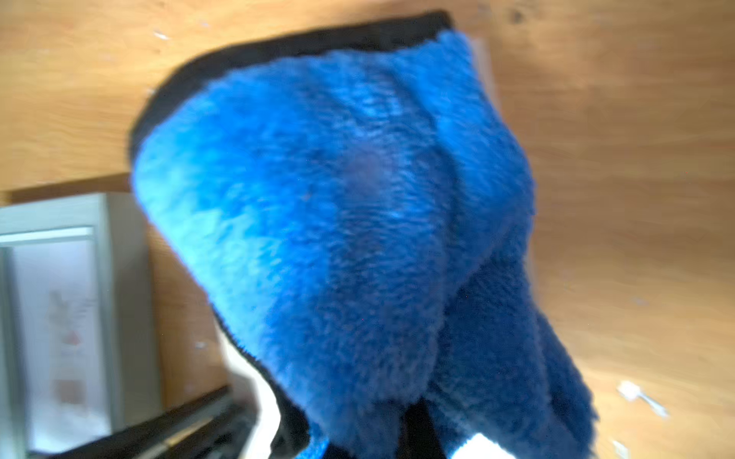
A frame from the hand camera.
the point at (212, 21) vs the point at (557, 324) depth delta = 0.033 metres
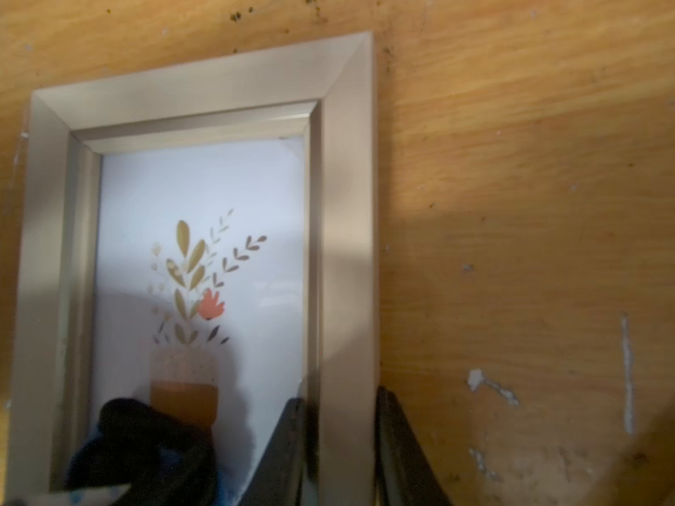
the point at (3, 337) vs the point at (193, 245) depth delta = 0.026 metres
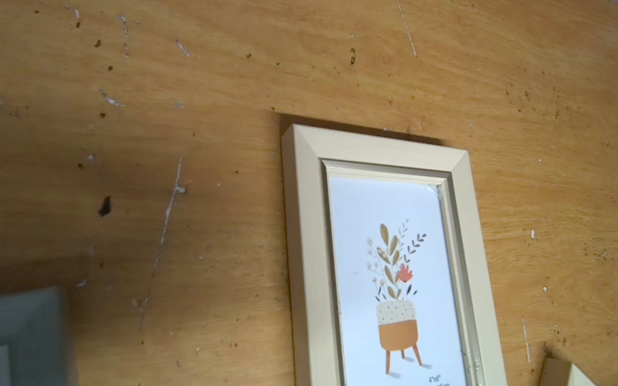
the point at (585, 77) vs the point at (122, 168) depth delta = 0.246 metres
